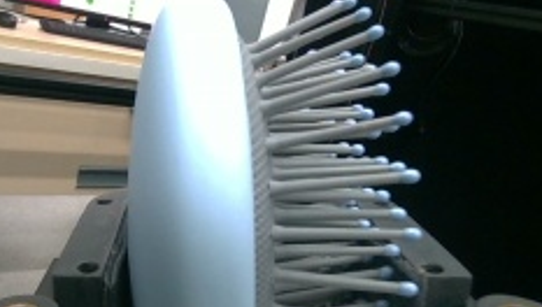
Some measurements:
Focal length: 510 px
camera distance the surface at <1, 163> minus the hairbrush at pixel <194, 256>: 1142 mm.
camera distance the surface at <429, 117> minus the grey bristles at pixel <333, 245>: 1298 mm.
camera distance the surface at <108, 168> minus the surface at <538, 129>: 233 mm.
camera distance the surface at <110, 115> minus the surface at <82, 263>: 1265 mm.
